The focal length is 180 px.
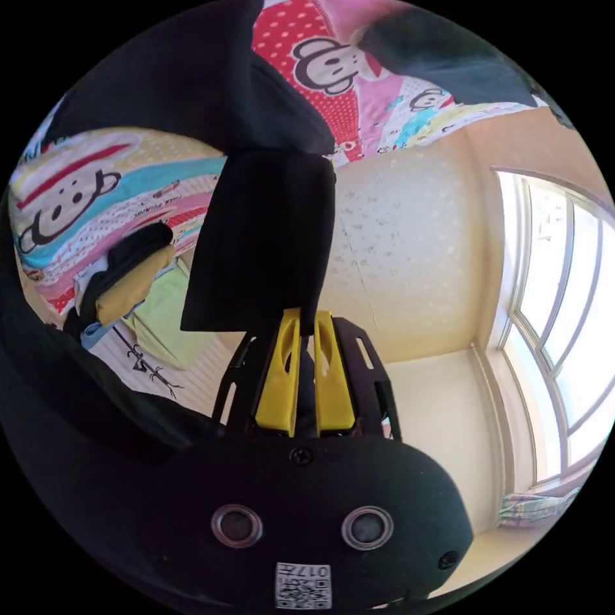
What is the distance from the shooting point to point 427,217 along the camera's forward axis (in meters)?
1.169

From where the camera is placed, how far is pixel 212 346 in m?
2.325

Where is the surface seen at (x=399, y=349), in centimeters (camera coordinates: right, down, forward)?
(117.6, 52.6, 213.6)

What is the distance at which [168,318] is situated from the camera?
162.7cm

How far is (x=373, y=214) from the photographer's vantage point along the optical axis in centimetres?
126.1

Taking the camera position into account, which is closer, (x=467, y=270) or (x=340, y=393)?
(x=340, y=393)

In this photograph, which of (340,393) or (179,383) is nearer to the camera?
(340,393)

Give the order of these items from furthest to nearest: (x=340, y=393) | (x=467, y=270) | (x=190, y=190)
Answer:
(x=467, y=270), (x=190, y=190), (x=340, y=393)

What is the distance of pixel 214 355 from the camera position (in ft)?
7.679

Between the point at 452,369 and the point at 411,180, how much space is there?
7.467 ft

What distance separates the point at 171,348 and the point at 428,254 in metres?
2.710

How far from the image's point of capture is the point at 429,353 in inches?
83.44

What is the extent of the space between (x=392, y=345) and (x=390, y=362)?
1.198 feet

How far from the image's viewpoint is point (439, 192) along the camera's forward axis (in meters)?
1.017

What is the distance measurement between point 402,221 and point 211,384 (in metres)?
2.898

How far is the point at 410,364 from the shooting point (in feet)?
7.215

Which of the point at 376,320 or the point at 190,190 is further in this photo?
the point at 376,320

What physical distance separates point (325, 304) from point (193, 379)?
193.3cm

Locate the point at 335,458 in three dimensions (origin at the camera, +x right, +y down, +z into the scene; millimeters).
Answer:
(8, 46, 44)

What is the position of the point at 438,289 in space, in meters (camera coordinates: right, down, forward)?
(1.299, -0.196, 1.541)

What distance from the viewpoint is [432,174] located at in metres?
0.943

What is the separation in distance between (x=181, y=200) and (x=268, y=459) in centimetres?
68.6

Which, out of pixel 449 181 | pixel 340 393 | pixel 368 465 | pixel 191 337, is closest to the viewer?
pixel 368 465
